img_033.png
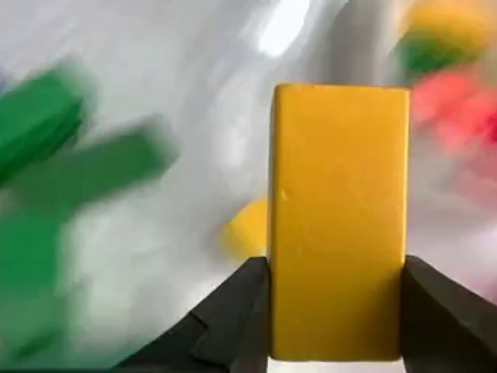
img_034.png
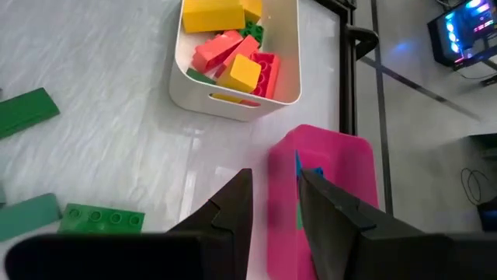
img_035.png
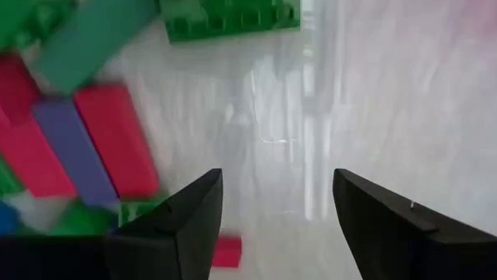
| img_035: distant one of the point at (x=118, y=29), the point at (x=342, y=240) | the point at (x=342, y=240) |
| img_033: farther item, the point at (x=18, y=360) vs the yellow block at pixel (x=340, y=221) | the point at (x=18, y=360) |
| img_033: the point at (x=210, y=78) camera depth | 27.6 cm |
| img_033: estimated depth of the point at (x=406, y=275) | 9.2 cm |
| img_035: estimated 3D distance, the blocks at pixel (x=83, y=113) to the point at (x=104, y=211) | 8.5 cm |
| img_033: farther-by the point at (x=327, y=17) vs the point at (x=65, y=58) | 8.8 cm |
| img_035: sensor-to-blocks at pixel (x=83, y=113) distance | 14.8 cm |
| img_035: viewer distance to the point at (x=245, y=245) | 23.0 cm |
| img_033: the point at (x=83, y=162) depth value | 21.3 cm |
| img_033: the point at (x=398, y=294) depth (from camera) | 9.3 cm |
